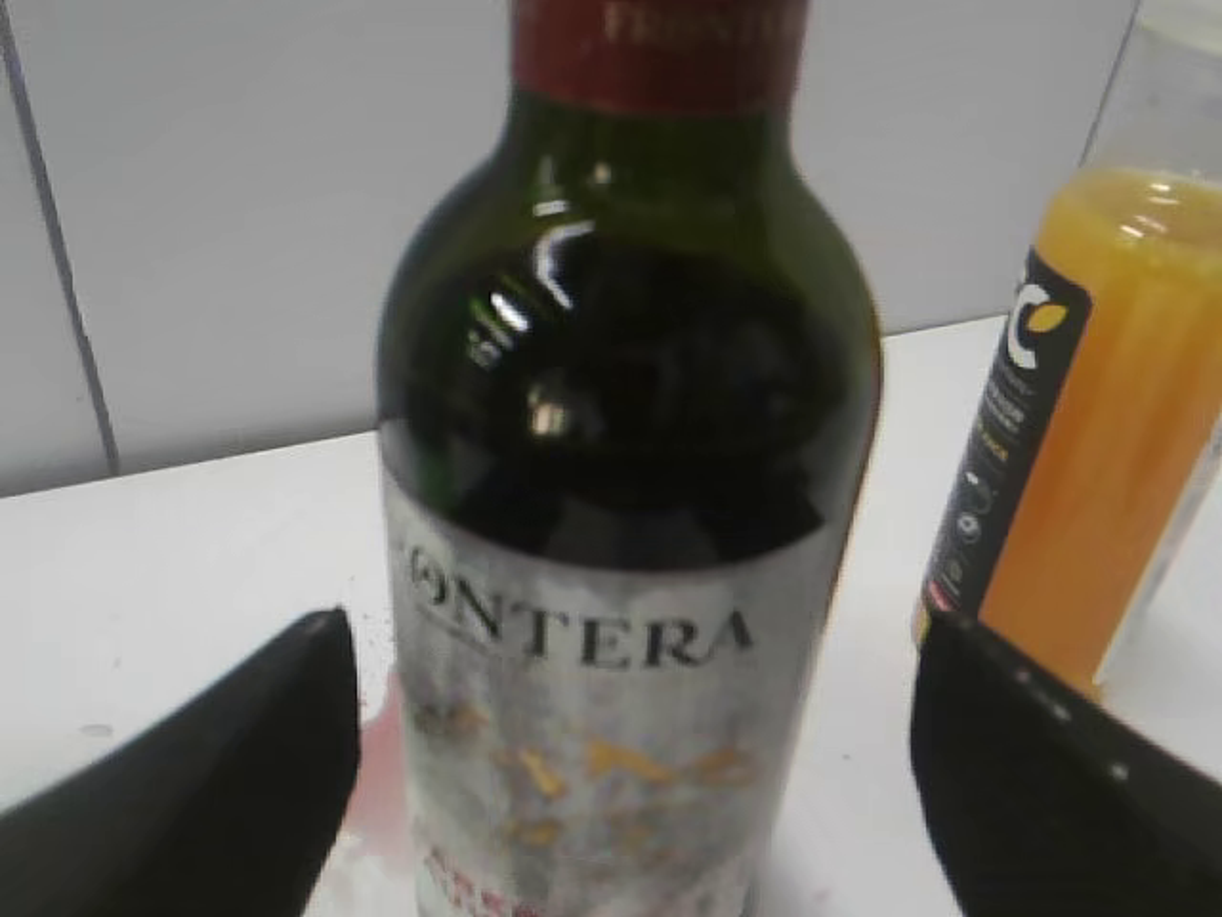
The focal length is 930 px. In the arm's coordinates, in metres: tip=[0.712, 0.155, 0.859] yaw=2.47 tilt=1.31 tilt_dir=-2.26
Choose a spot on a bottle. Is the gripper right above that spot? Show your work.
Bottle: pixel (1089, 472)
Going straight down, the gripper lands: below the image
Error right in the image ≈ 0.105 m
Error up in the image ≈ 0.087 m
Image right, in the arm's axes = (cos(yaw), sin(yaw)) = (cos(2.47), sin(2.47)) = (-0.783, 0.622)
Image up, in the arm's axes = (-sin(yaw), cos(yaw)) = (-0.622, -0.783)
Move = error right × image right + error up × image up = 0.105 × (-0.783, 0.622) + 0.087 × (-0.622, -0.783) = (-0.136, -0.003) m
New position = tip + move = (0.712, 0.155) + (-0.136, -0.003) = (0.576, 0.152) m
Distance to move = √((-0.136)² + (-0.003)²) = 0.136 m
Lined up (within 0.02 m)? 0.136 ≥ 0.02, so no
